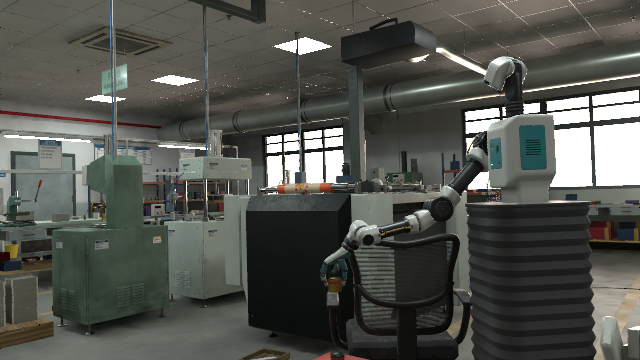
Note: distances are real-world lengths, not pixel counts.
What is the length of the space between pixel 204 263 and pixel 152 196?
8.41 metres

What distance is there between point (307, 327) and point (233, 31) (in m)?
4.22

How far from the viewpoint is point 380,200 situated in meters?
3.44

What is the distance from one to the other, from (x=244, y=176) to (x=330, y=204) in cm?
245.5

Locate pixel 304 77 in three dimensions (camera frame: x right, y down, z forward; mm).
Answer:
(-278, -1840, 9057)

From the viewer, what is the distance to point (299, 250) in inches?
140.48

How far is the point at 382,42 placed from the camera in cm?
477.6

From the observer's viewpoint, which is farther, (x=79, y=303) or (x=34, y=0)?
(x=34, y=0)

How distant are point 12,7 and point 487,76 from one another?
18.020 ft

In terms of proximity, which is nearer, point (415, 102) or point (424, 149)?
point (415, 102)

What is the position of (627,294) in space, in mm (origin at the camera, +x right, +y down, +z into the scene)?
(3137, 1168, 5146)

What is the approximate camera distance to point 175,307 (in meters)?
5.14

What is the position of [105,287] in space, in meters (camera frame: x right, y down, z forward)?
(-1.820, 0.912, 4.281)

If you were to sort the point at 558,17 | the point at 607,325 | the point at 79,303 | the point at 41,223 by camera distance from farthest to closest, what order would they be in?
the point at 41,223, the point at 558,17, the point at 79,303, the point at 607,325

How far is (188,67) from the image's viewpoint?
8120mm

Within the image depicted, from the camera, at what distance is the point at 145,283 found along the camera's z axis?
4.58 metres

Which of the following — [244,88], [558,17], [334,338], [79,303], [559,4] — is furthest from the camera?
[244,88]

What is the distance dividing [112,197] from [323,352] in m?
2.28

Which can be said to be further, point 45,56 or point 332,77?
point 332,77

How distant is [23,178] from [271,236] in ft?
29.21

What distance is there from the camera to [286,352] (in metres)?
3.33

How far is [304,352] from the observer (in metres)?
3.57

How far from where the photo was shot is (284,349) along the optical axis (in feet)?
11.98
